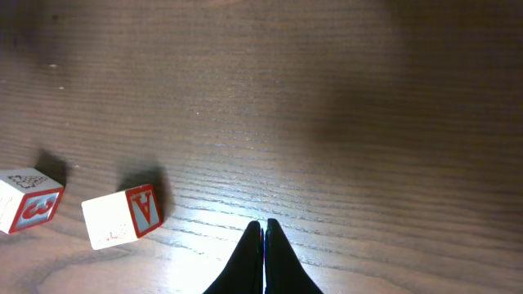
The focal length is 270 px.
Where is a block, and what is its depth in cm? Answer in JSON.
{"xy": [31, 193], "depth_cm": 16.8}
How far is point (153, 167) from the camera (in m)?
0.182
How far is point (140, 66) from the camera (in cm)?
18.2
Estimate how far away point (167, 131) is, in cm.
18.0
